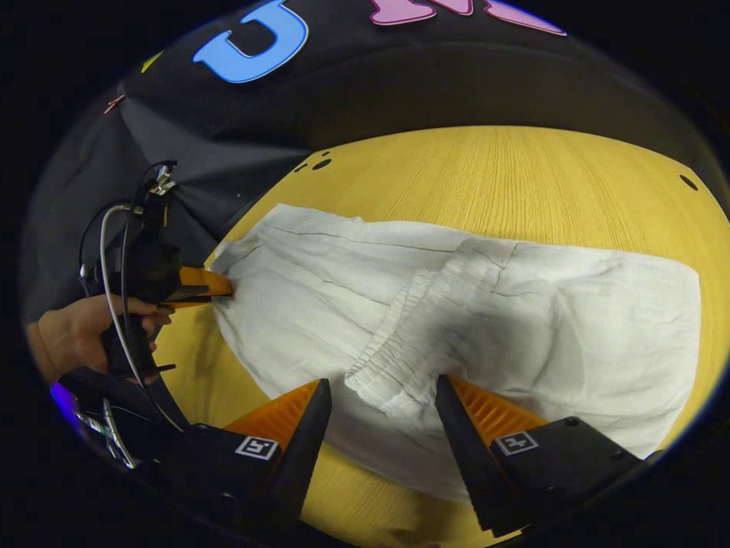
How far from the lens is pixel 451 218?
0.26 metres

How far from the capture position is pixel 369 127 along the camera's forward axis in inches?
21.96

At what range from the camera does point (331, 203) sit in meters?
0.42

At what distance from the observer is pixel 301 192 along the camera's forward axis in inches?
21.17

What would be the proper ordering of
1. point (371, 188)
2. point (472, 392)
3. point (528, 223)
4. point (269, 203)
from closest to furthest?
point (472, 392) → point (528, 223) → point (371, 188) → point (269, 203)

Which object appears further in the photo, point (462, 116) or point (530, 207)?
point (462, 116)

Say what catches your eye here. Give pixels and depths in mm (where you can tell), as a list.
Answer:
- yellow wooden table (500, 167): 290 mm
- elastic waist (417, 335)

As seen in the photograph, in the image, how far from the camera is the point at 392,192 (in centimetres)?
35.4

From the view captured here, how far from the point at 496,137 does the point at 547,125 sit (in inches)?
5.65

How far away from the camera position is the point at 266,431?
0.275 feet

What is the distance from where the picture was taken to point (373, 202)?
14.07 inches

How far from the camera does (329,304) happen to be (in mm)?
240

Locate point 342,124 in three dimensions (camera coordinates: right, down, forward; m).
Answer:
(-0.071, -0.482, 0.573)

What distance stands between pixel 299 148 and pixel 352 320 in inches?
31.35

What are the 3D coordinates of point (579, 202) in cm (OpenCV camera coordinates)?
(24.6, -9.7, 18.9)

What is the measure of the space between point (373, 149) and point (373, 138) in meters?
0.12

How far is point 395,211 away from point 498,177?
15.6 cm
